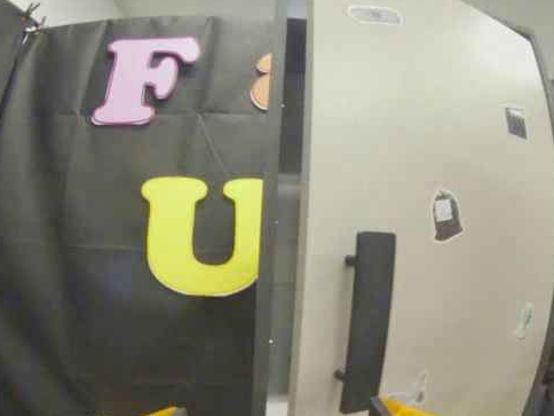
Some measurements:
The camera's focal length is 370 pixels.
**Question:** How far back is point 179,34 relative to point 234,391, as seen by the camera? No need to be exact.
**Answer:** Along the optical axis, point 179,34 is offset behind point 234,391 by 0.19 m.

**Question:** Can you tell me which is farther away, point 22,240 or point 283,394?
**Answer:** In this photo, of point 22,240 and point 283,394, the more distant one is point 22,240.

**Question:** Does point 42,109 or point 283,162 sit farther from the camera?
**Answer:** Of point 42,109 and point 283,162, the camera is farther from point 42,109.

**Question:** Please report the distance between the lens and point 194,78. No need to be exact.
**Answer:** Point 194,78 sits 1.05 m from the camera.

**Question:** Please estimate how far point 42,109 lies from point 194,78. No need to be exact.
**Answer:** The estimated distance from point 194,78 to point 42,109 is 0.51 m.

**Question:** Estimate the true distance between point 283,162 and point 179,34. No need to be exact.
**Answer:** Straight-line distance, point 283,162 to point 179,34: 0.95 m.

